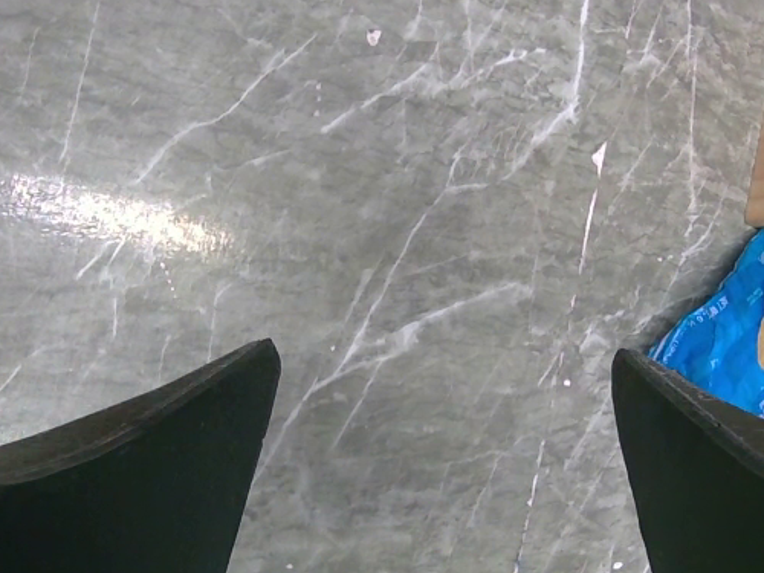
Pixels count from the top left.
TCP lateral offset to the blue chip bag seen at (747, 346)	right by 0.209 m
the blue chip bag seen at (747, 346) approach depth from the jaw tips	0.164 m
